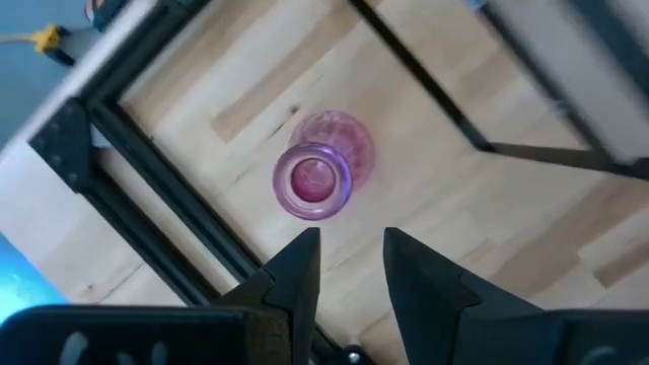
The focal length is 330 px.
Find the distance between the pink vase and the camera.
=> about 13.9 cm
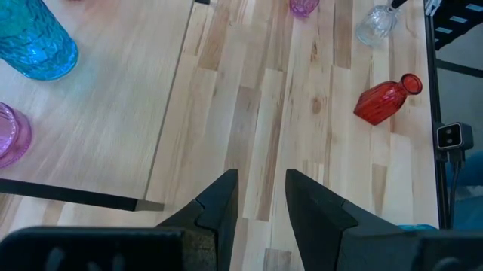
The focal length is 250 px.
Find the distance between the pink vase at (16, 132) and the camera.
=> about 22.5 cm
